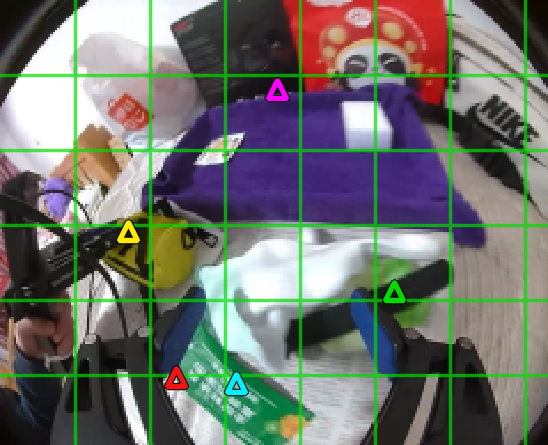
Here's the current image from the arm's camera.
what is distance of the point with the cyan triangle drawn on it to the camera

Estimated at 12.0 cm.

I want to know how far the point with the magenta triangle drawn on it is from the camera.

I'd say 31.0 cm.

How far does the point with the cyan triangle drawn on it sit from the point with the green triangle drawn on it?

Straight line: 12.6 cm.

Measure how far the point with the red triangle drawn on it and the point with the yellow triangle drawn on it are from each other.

Somewhere around 14.7 cm.

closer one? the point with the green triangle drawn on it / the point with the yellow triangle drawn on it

The point with the green triangle drawn on it, it seems.

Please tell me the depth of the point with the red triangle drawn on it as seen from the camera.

Close to 13.0 cm.

